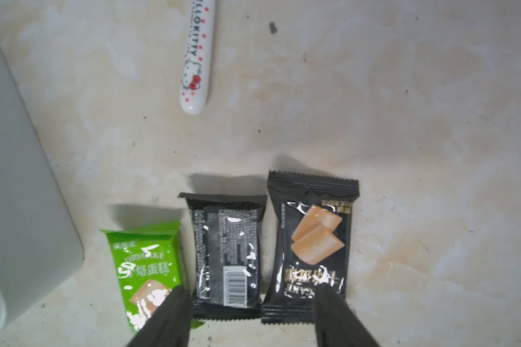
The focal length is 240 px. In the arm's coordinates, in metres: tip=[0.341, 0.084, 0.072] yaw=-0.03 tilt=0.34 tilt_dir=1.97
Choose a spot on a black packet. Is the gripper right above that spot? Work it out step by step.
Black packet: pixel (314, 238)
Spot straight below the gripper: (268, 217)
Offset right in the picture ~ 0.027 m
Offset up in the picture ~ -0.004 m
Picture right, in the arm's axes = (cos(yaw), sin(yaw)) = (cos(-0.03), sin(-0.03)) = (1.000, -0.030)
Picture up, in the arm's axes = (-sin(yaw), cos(yaw)) = (0.030, 1.000)
Move = offset right * picture right + offset up * picture up = 0.027 * (1.000, -0.030) + (-0.004) * (0.030, 1.000) = (0.027, -0.005) m
New position = tip + move = (0.341, 0.084) + (0.027, -0.005) = (0.368, 0.079) m
Length of the move = sqrt(0.027**2 + (-0.005)**2) = 0.027 m
Lined up (within 0.02 m)? 0.027 >= 0.02, so no
